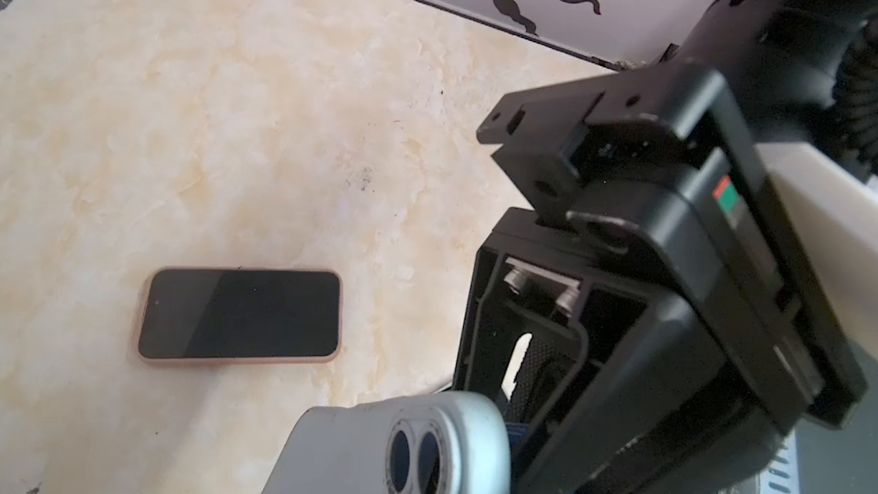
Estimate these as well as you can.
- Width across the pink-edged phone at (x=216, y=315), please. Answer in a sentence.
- It measures about 71mm.
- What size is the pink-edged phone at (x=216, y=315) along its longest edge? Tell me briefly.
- Somewhere around 150mm.
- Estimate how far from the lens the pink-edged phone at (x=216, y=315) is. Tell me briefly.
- Maybe 375mm.
